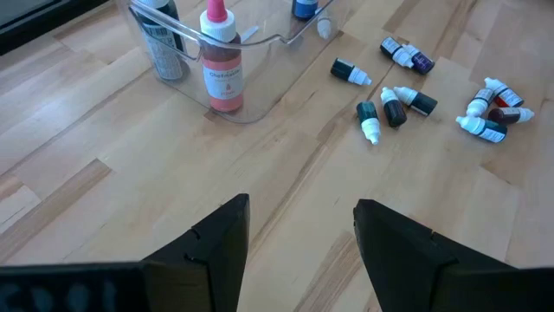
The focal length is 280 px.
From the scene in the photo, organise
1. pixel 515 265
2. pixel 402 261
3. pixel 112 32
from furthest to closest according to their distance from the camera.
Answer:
pixel 112 32 → pixel 515 265 → pixel 402 261

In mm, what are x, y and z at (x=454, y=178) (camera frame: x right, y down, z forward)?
(174, 20, 276)

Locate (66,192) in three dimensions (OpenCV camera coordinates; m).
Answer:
(-0.184, 0.029, 0.239)

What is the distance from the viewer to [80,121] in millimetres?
275

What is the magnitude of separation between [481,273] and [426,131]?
28.7cm

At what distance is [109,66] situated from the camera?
313 millimetres

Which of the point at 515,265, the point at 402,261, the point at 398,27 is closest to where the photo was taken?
the point at 402,261

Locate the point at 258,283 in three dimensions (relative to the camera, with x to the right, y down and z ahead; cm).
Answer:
(-1.6, 9.7, 21.6)

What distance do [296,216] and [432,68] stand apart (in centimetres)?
26.8

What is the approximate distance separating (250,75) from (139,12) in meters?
0.13

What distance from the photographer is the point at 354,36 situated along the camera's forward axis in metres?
0.37

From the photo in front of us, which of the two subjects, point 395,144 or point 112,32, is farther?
point 112,32

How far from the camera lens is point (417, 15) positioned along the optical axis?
0.41 meters

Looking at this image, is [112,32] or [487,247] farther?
[112,32]

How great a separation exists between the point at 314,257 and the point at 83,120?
10.16 inches

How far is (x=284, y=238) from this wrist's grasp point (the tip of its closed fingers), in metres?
0.13

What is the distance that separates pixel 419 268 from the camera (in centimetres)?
6.7

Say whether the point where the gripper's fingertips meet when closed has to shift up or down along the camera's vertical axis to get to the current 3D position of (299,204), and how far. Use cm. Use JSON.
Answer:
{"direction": "down", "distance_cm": 2.1}

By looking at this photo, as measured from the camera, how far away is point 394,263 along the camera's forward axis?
78 mm

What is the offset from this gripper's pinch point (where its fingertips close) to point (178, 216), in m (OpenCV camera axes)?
(-0.095, 0.030, 0.128)

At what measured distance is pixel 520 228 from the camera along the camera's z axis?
0.840ft

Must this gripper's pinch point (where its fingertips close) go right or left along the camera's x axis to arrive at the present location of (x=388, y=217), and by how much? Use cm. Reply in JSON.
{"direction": "right", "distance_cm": 2.3}

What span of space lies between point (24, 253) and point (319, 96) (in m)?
0.30

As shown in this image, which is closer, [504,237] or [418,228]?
[418,228]

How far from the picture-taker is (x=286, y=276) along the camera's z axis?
220 millimetres

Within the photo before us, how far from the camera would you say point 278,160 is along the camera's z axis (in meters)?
0.27

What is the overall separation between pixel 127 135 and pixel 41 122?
86 millimetres
